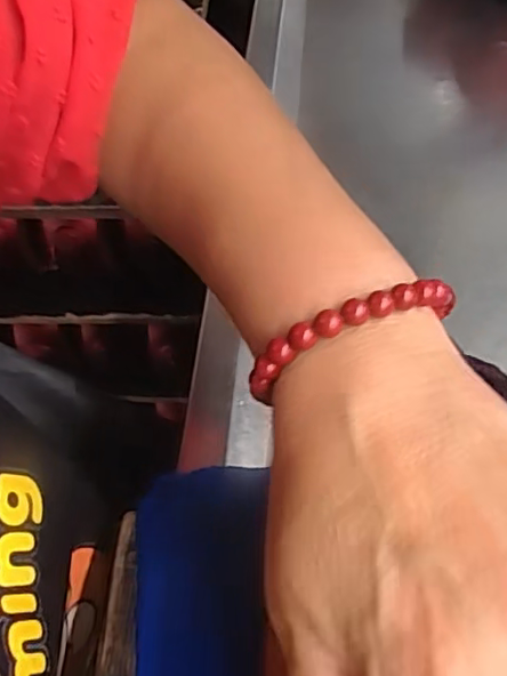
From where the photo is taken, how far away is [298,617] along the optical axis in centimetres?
16.4

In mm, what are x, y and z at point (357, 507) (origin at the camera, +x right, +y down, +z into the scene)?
(25, 39, 162)

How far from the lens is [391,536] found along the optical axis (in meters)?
0.156

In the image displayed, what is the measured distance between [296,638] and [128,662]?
0.122 meters

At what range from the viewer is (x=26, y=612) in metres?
0.232

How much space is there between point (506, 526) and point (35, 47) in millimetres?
207

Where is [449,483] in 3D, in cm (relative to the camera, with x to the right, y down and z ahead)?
(4.7, 3.3, 16.2)

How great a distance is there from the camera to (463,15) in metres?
0.563

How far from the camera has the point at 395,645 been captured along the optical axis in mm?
146

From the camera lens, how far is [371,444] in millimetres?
168

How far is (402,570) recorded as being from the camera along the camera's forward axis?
151mm

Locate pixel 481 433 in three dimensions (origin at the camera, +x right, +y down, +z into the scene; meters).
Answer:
(0.058, 0.023, 0.173)

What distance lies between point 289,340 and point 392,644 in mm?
76

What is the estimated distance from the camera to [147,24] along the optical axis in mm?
257

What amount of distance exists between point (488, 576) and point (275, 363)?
0.074 metres

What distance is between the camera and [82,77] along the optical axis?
0.244 meters
